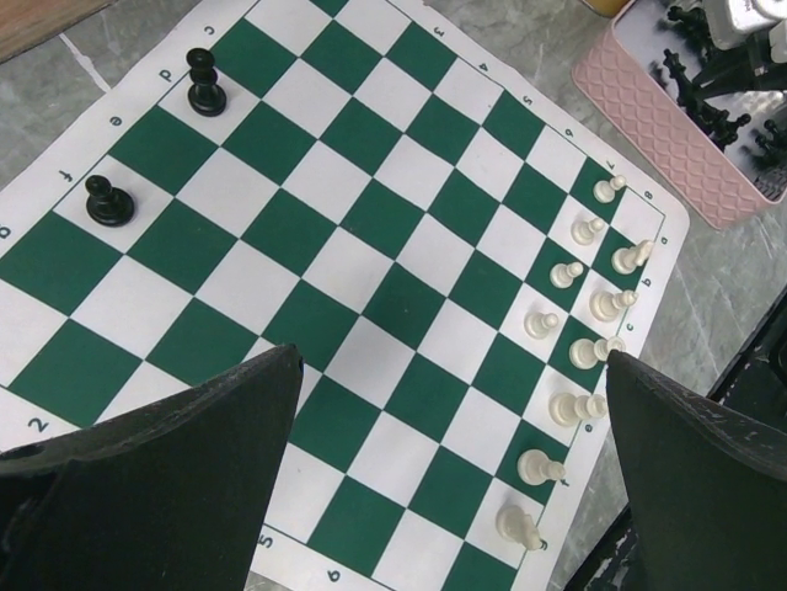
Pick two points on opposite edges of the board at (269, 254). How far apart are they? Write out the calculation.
Actual size ≈ 29.5 cm
Endpoints: (49, 149), (557, 392)
Size in pixels = sqrt((557 - 49)^2 + (392 - 149)^2) = 563 px
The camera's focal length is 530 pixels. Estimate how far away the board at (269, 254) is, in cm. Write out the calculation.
Distance = focal length * actual size / size in pixels = 530 * 29.5 / 563 = 27.8 cm
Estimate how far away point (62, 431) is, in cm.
23.1
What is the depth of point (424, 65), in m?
0.34
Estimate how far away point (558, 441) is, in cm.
31.8
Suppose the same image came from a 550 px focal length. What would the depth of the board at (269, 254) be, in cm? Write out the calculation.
Distance = focal length * actual size / size in pixels = 550 * 29.5 / 563 = 28.8 cm
